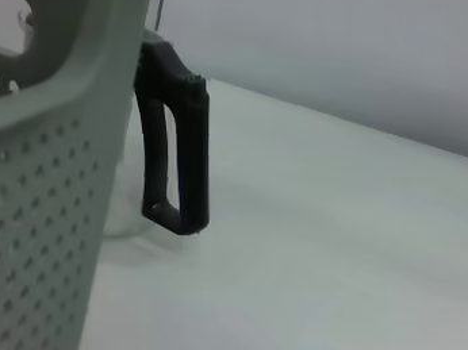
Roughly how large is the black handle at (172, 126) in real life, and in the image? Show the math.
True size ≈ 10.5 cm
Edges: (172, 47), (172, 231)
Size in the image = 231 − 47 = 184 px
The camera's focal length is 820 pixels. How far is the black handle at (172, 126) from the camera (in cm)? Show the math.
Depth = focal length × true size ÷ size in the image = 820 × 10.5 ÷ 184 = 46.8 cm
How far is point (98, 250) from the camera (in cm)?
31.2
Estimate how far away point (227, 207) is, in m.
0.58
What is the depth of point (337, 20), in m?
0.84
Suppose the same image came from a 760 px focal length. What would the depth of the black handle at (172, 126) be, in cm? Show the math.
Depth = focal length × true size ÷ size in the image = 760 × 10.5 ÷ 184 = 43.4 cm
